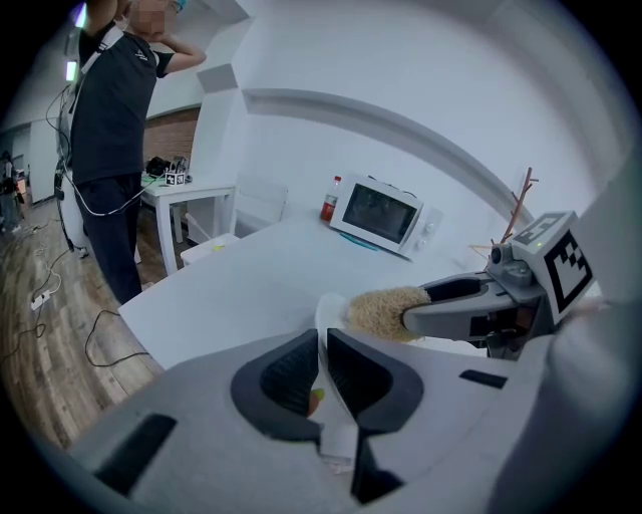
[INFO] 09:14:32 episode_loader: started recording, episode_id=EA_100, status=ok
Input: Depth check: which is nearer the camera, the scrubber near (x=386, y=313) or pixel (x=386, y=174)?
Output: scrubber near (x=386, y=313)
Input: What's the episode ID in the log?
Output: EA_100
Input: What's nearer the camera in this picture, pixel (x=192, y=294) or pixel (x=401, y=279)?
Output: pixel (x=192, y=294)
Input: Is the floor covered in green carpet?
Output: No, it's wood-look flooring.
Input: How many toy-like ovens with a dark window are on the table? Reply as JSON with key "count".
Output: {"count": 1}
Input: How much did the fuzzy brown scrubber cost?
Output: I can't tell the scrubber's price from the photo.
